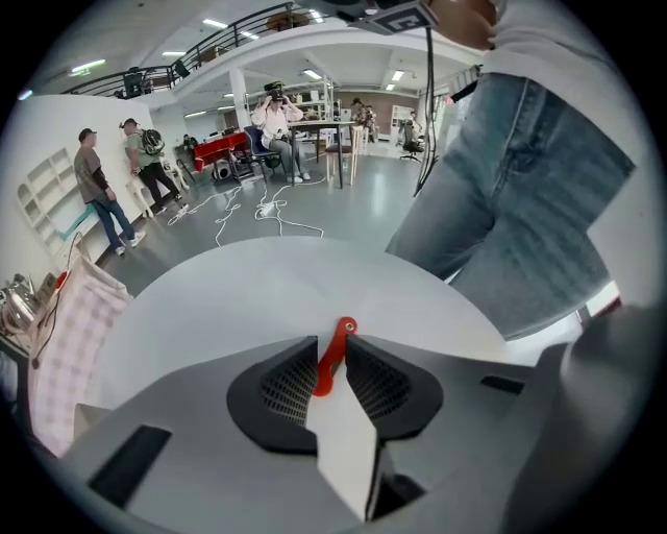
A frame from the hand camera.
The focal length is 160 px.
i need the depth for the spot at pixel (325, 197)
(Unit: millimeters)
1566 mm.
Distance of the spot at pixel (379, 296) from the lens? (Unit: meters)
0.154 m.
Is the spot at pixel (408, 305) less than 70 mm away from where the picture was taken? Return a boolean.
False
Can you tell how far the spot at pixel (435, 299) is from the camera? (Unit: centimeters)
14.8 cm.
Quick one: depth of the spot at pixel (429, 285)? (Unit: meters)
0.157 m.
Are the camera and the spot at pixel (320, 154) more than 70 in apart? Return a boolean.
True
